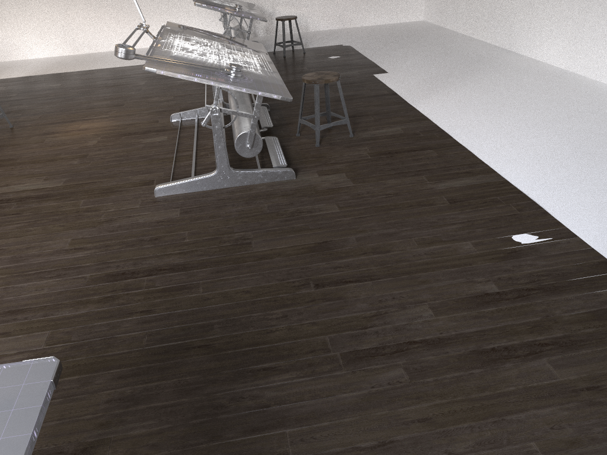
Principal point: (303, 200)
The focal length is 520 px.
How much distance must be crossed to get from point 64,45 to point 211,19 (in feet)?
8.26

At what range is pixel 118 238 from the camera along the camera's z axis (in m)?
3.12

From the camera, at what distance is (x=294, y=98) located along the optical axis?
18.4 feet

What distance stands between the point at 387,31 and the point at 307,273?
7249 millimetres

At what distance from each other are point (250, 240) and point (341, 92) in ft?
5.83

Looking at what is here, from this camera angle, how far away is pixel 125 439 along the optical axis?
6.01ft

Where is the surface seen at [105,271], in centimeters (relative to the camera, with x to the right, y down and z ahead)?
(-106, 38, 280)

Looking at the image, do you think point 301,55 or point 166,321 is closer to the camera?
point 166,321

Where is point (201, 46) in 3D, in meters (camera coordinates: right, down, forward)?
(-0.80, -1.22, 4.15)

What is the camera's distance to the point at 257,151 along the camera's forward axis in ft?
12.1

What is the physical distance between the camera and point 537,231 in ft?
9.41

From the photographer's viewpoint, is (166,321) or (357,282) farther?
(357,282)

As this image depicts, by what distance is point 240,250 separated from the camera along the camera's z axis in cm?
290

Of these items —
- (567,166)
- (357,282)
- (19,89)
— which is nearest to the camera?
(357,282)

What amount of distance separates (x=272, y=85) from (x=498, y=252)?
1.78 meters

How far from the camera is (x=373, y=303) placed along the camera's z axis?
241 centimetres

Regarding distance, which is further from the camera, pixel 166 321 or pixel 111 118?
pixel 111 118

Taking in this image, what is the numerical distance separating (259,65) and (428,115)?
1.68 metres

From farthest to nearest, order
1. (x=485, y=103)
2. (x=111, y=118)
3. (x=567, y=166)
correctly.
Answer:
(x=111, y=118) > (x=485, y=103) > (x=567, y=166)

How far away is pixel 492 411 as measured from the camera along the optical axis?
6.00 feet

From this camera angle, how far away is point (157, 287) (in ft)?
8.67

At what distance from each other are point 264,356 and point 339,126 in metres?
2.88

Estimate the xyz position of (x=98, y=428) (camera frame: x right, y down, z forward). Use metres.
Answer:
(-0.74, 0.82, 1.88)
